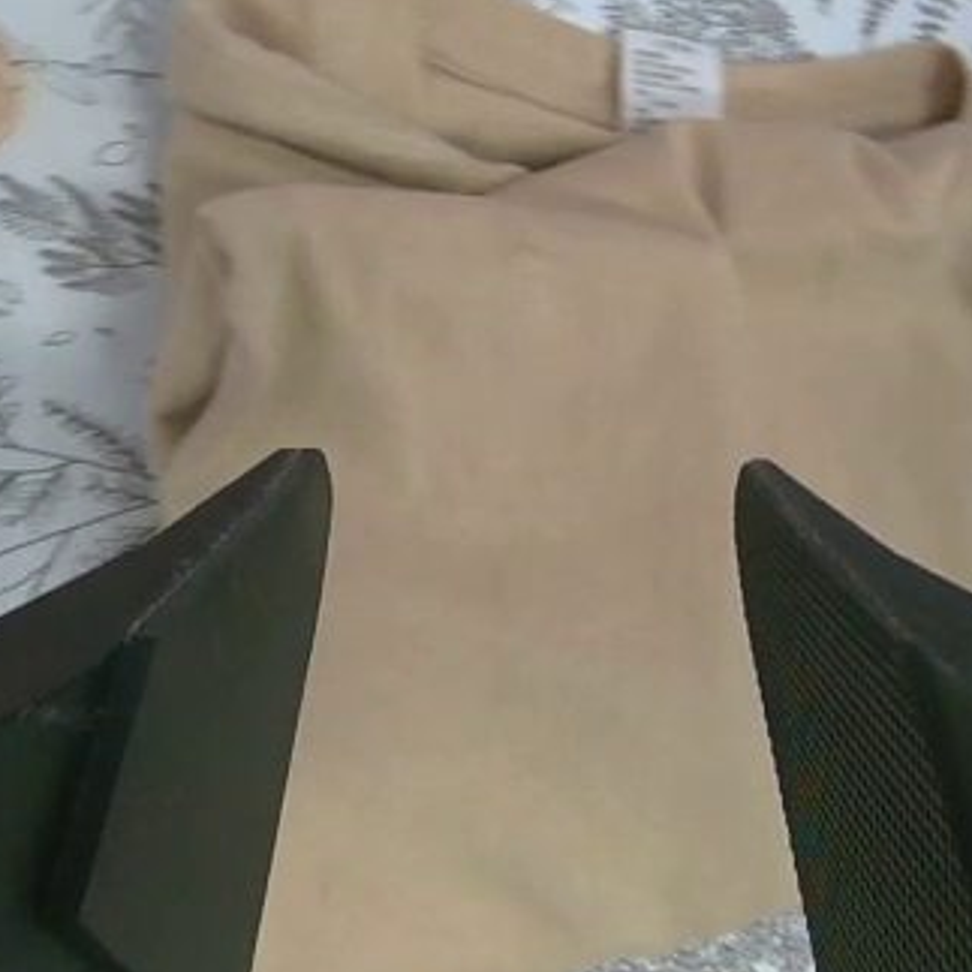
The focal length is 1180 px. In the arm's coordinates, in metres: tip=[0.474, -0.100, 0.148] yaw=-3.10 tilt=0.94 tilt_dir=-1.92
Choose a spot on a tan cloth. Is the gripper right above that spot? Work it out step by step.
Tan cloth: at (534, 320)
Going straight down, the gripper lands at: (329, 421)
Error right in the image: about 0.042 m
Error up in the image: about 0.018 m
Image right, in the arm's axes = (cos(yaw), sin(yaw)) = (cos(-3.10), sin(-3.10)) = (-0.999, -0.042)
Image up, in the arm's axes = (-sin(yaw), cos(yaw)) = (0.042, -0.999)
Move = error right * image right + error up * image up = 0.042 * (-0.999, -0.042) + 0.018 * (0.042, -0.999) = (-0.041, -0.020) m
Goal = tip + move = (0.474, -0.100) + (-0.041, -0.020) = (0.433, -0.120) m
Length of the move = sqrt((-0.041)^2 + (-0.020)^2) = 0.046 m
Lined up (within 0.02 m)? 0.046 >= 0.02, so no
